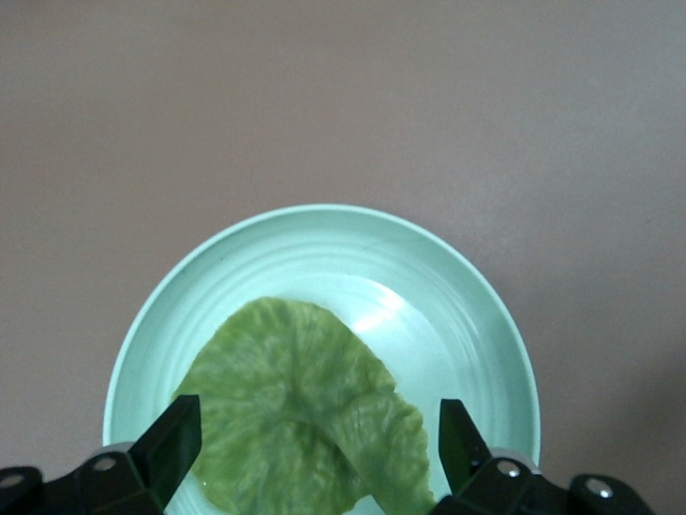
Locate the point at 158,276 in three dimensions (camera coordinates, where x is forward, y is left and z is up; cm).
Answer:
(23.0, 10.5, -0.8)

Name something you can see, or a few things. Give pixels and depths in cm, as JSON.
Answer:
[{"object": "leaf", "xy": [301, 412], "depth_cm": 19.8}, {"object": "plate", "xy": [323, 252], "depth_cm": 22.7}]

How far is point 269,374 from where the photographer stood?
0.205 meters

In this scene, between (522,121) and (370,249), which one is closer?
(370,249)

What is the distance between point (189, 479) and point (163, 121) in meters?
0.204

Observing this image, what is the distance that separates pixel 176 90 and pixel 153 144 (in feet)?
0.133

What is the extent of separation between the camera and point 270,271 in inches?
8.80

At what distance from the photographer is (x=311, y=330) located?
0.207m

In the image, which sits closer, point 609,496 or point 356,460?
point 609,496

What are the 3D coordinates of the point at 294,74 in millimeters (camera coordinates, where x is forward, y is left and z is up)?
(273, 34, 124)

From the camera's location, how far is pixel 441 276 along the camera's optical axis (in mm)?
219

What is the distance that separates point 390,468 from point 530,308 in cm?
11.8

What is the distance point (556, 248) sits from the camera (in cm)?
24.7

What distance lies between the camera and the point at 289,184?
250 mm

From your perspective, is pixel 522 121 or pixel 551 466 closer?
pixel 551 466

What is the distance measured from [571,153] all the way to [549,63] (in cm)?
7.1

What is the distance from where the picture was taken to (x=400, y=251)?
224mm

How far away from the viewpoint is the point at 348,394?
7.87 inches
